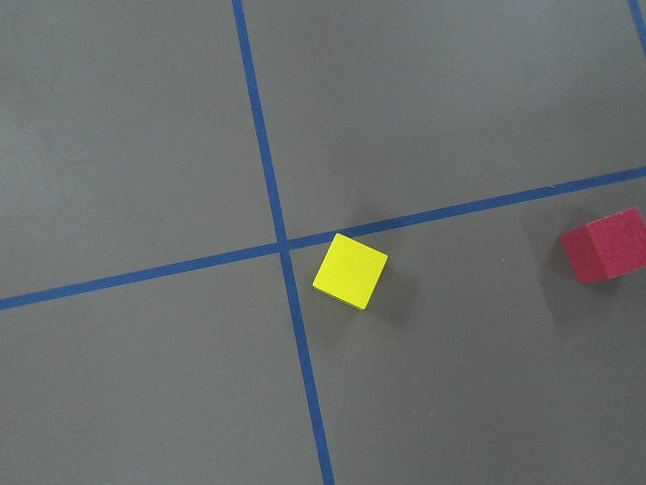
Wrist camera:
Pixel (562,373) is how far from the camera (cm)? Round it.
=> 42 centimeters
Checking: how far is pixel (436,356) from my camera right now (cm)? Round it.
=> 43 centimeters
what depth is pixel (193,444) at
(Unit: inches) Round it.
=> 17 inches
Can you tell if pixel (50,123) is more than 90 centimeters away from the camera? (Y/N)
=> N
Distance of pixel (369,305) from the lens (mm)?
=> 435 millimeters
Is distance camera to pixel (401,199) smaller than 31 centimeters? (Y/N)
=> N
